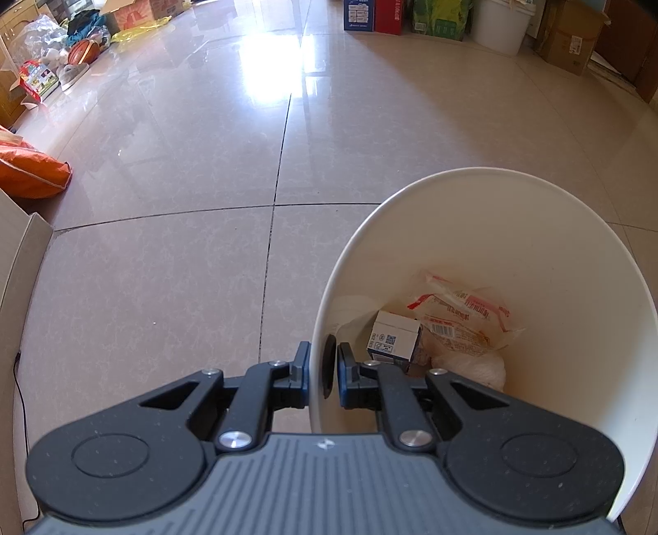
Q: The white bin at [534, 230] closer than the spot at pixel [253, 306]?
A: yes
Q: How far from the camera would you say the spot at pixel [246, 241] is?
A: around 44.9 centimeters
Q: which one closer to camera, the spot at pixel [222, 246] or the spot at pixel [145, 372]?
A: the spot at pixel [145, 372]
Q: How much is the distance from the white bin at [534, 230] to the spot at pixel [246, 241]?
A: around 38.0 centimeters
